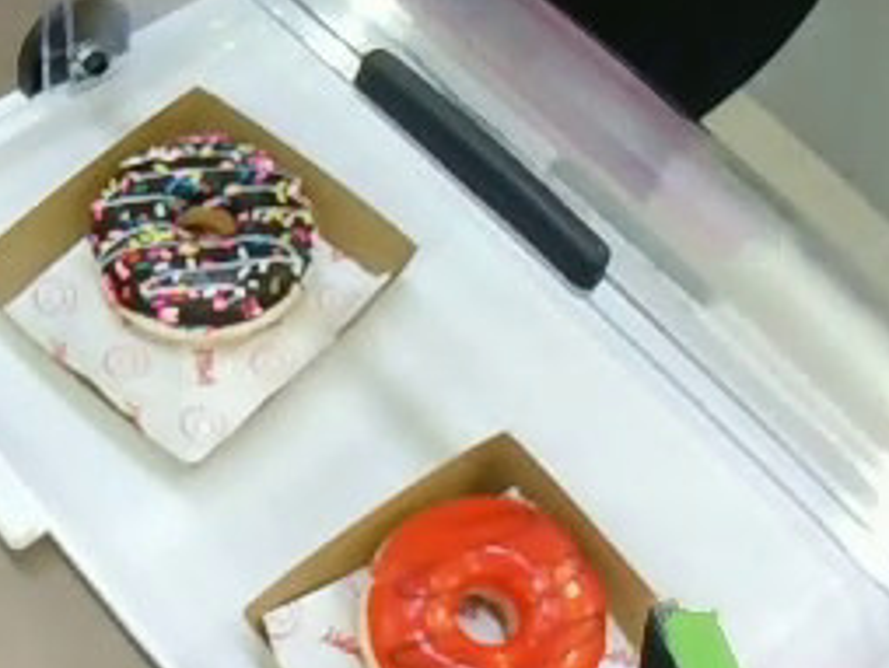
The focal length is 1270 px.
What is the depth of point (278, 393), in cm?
51.6
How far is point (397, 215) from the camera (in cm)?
57.3
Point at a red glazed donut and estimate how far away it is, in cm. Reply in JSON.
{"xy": [491, 550], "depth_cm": 45.1}
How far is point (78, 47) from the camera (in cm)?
54.4
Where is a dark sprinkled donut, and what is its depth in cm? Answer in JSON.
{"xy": [204, 229], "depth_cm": 53.1}
